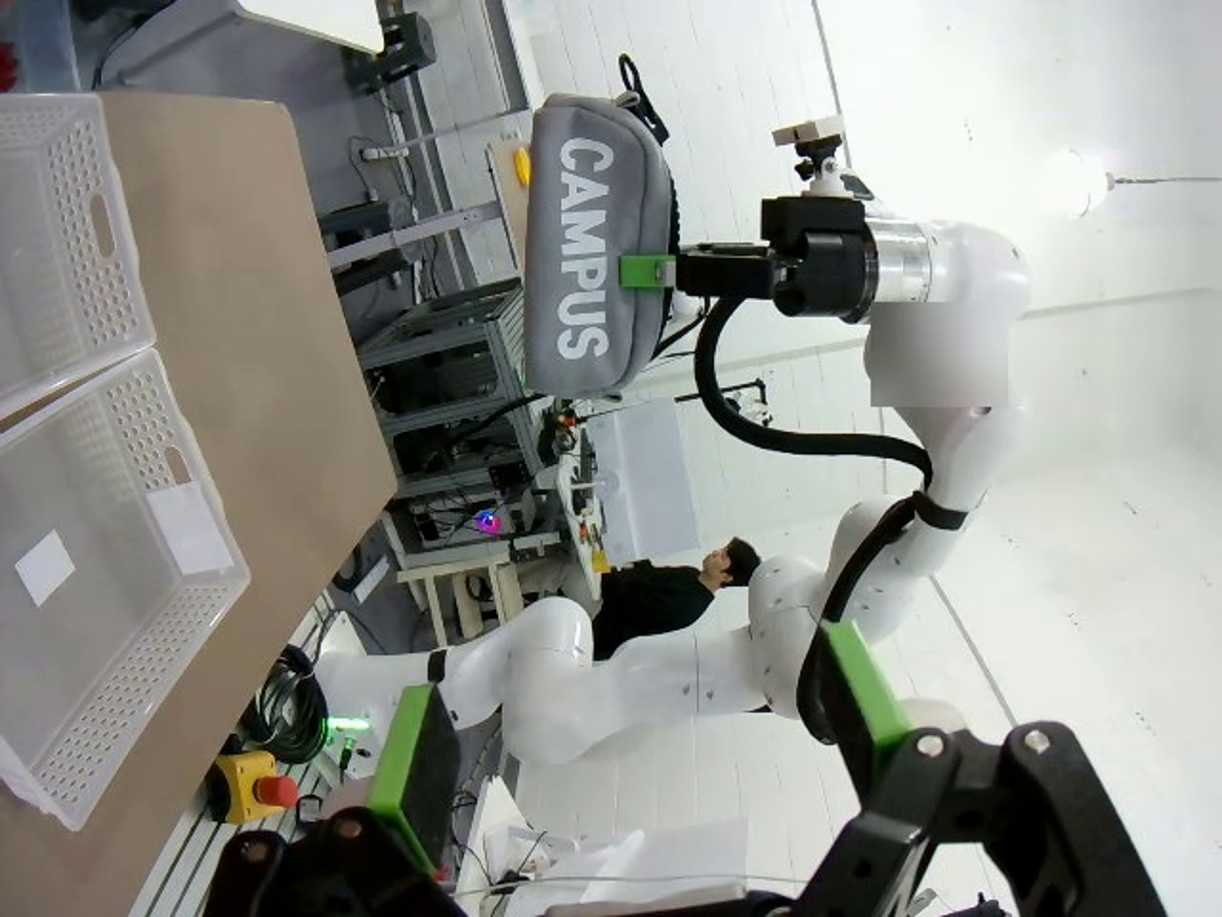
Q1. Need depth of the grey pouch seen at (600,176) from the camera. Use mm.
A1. about 461 mm

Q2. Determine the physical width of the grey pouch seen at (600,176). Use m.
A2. about 0.104 m

